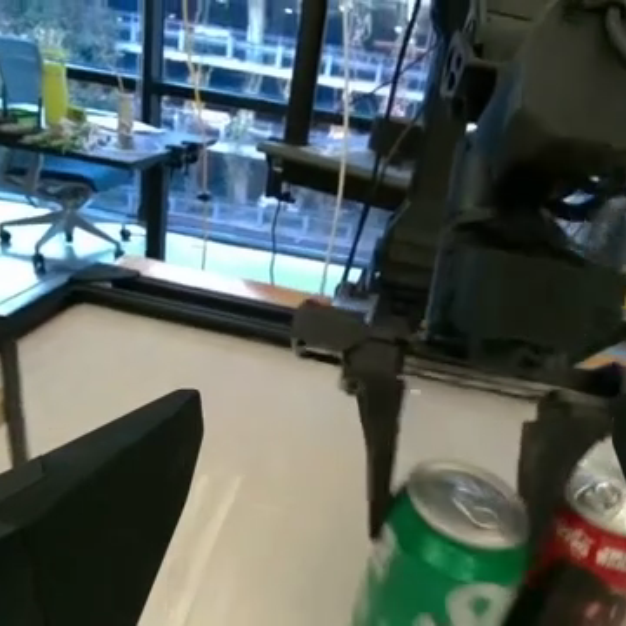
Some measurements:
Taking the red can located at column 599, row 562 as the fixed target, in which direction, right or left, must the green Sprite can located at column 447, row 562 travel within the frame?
right
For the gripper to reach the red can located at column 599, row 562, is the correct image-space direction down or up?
down
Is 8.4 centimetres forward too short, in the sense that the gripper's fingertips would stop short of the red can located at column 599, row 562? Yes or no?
yes
